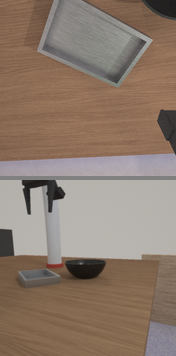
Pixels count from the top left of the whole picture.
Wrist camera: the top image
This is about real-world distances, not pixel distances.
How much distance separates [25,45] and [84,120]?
0.22m

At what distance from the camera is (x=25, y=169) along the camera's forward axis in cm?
54.7

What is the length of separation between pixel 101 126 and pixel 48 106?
0.14m

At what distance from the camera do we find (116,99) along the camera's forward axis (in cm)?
37.2

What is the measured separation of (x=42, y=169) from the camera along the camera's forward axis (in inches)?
21.11

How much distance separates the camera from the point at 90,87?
357mm

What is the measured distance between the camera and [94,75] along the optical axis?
312 millimetres

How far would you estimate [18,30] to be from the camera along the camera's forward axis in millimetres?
294

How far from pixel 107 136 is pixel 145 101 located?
14.6 centimetres

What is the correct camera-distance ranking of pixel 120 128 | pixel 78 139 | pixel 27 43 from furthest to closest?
pixel 78 139, pixel 120 128, pixel 27 43

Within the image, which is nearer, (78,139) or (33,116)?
(33,116)

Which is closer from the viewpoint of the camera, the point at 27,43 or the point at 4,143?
the point at 27,43

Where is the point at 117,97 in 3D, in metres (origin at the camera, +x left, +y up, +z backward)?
(-0.065, -0.021, -0.368)

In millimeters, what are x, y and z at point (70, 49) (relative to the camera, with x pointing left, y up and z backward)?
(32, 72, -307)

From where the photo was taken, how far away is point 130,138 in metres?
0.45

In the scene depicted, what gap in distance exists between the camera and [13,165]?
565mm

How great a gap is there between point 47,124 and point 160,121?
0.37 meters
